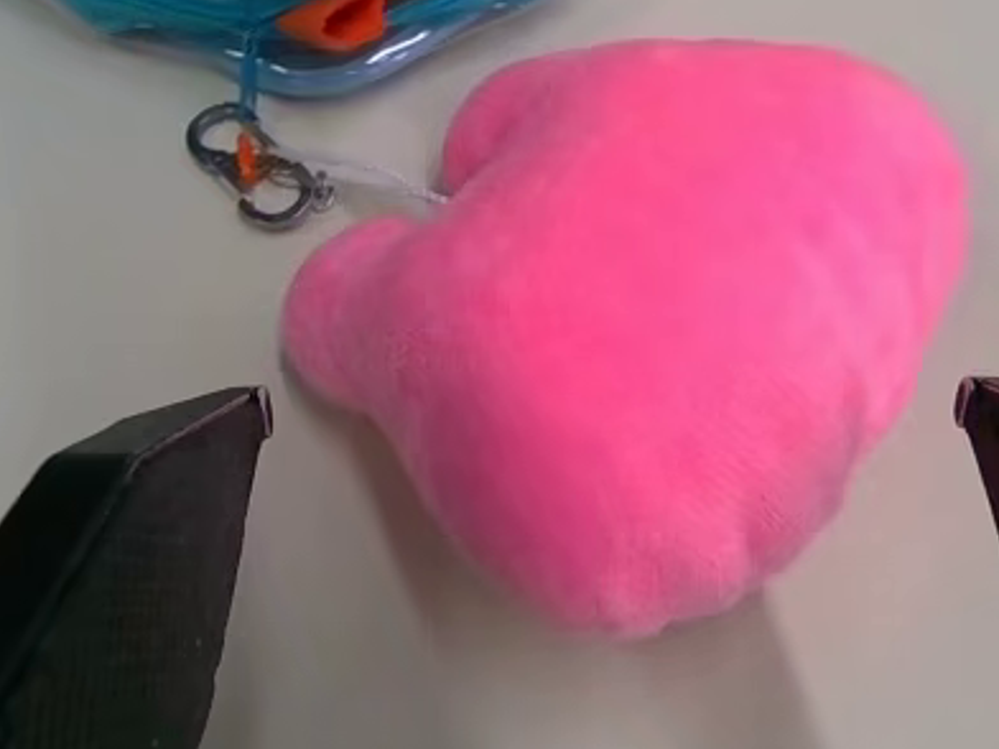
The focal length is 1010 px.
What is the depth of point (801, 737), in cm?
14.7
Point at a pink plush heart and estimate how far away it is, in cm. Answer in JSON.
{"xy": [633, 357], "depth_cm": 10.7}
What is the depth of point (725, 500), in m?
0.109
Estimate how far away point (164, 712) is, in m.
0.076
